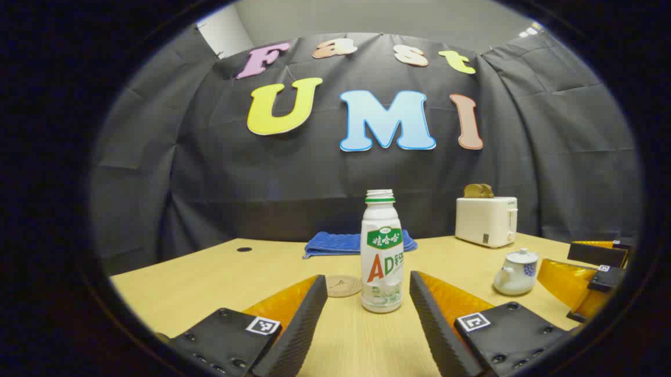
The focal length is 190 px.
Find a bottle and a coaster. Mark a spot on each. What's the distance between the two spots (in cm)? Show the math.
Bottle: at (381, 234), depth ~ 23.4 cm
Coaster: at (342, 285), depth ~ 35.4 cm
Gap across the image ~ 17.3 cm
Depth gap = 35.4 - 23.4 = 12.0 cm
Total distance = sqrt(gap across the image**2 + depth gap**2) = sqrt(17.3**2 + 12.0**2) = 21.1 cm
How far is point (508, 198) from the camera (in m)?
0.48
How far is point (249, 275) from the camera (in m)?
0.36
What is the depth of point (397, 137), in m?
0.72
